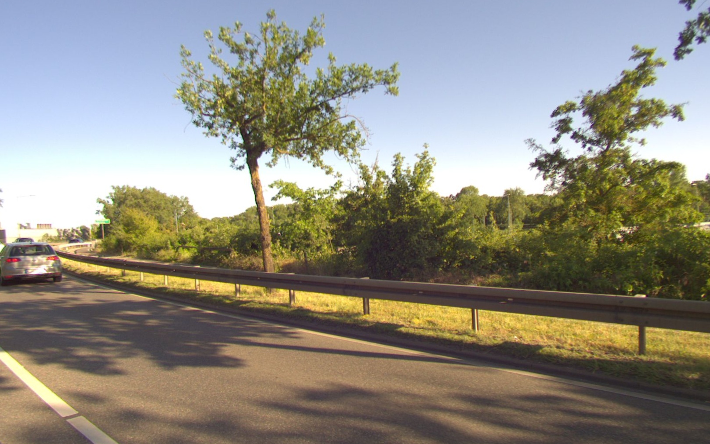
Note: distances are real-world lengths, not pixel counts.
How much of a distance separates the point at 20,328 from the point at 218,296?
13.1 feet

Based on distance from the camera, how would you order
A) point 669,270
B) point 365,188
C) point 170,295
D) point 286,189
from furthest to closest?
point 365,188, point 286,189, point 170,295, point 669,270

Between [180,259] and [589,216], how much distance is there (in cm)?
1742

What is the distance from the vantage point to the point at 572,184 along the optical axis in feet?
45.2

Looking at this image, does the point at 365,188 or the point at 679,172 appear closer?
the point at 679,172

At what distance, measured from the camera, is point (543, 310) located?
521cm

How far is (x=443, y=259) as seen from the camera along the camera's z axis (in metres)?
11.9

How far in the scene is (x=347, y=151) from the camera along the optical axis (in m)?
10.7

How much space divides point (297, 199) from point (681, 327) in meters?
13.1

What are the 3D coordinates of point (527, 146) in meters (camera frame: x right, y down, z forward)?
(5.61, -2.39, 14.54)

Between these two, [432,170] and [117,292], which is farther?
[117,292]

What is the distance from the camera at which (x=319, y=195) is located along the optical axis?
16.8m

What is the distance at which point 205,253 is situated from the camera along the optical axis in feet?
62.8

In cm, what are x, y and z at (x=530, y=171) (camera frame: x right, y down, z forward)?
(599, -167, 1524)

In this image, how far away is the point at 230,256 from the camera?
17.6m

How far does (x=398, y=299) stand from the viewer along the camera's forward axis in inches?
258

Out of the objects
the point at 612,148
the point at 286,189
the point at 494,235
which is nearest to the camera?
the point at 494,235

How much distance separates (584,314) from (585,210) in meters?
10.3

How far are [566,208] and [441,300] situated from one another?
10.7 metres

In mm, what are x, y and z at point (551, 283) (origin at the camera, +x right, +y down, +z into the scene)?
(3978, 1220, 8943)

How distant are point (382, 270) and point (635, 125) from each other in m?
9.60

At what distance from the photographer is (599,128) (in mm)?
12714

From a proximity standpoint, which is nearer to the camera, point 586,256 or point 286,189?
point 586,256
